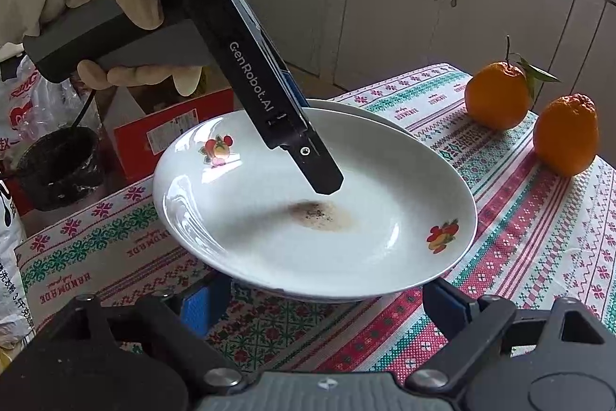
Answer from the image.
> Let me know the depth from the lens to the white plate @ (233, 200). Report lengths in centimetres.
18.2 cm, roughly.
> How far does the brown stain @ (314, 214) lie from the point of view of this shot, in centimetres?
Estimated at 18.2 cm.
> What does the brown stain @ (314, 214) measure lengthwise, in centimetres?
3.2 cm, roughly.
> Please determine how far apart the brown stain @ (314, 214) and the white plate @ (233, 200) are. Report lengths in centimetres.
Just about 4.4 cm.
